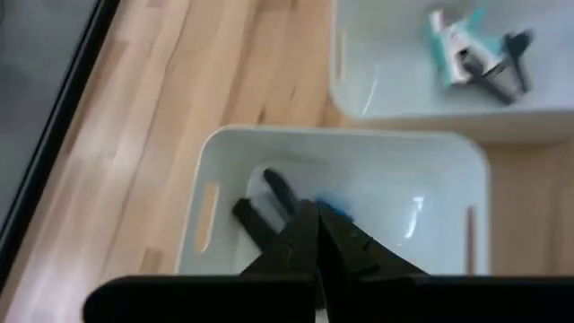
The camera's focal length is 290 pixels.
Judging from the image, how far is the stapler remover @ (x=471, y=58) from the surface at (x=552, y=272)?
My estimate is 18.9 cm.
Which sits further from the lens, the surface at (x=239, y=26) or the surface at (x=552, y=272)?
The surface at (x=239, y=26) is the more distant one.
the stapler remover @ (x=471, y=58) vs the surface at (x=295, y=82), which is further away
Probably the surface at (x=295, y=82).
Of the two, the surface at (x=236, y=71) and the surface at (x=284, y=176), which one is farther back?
The surface at (x=236, y=71) is farther.
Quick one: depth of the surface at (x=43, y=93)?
It's roughly 41.5 cm from the lens.
